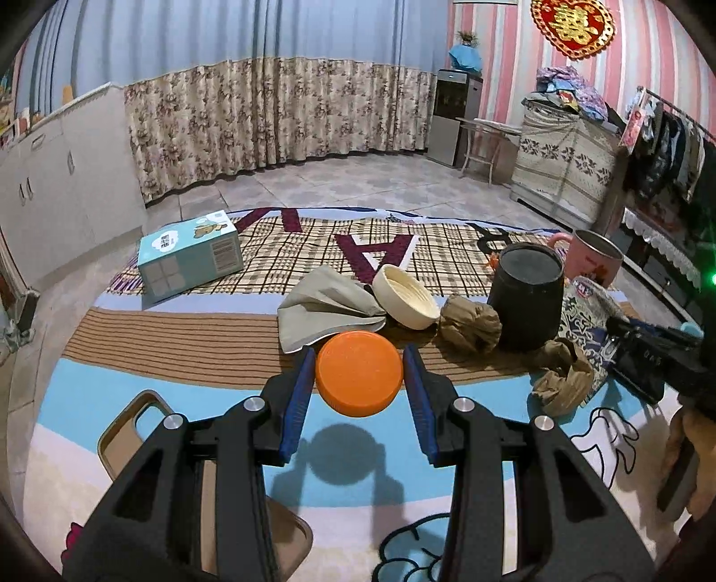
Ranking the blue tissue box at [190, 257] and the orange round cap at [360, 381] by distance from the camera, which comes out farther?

the blue tissue box

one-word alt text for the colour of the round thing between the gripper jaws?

Orange

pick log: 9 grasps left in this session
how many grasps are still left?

9 grasps

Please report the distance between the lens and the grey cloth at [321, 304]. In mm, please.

about 210 mm

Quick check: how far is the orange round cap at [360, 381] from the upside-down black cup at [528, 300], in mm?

about 139 mm

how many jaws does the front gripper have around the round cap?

It has two jaws.

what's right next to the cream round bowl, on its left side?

the grey cloth

